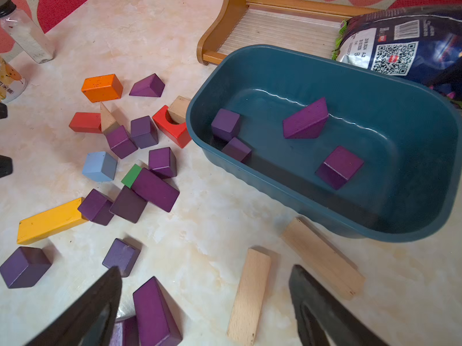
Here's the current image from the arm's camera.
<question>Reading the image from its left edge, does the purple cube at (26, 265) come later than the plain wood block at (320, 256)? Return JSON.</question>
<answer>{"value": "no"}</answer>
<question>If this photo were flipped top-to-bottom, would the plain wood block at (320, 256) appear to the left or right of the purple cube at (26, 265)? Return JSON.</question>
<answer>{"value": "right"}</answer>
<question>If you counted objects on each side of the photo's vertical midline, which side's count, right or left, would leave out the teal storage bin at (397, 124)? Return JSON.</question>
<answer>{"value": "left"}</answer>
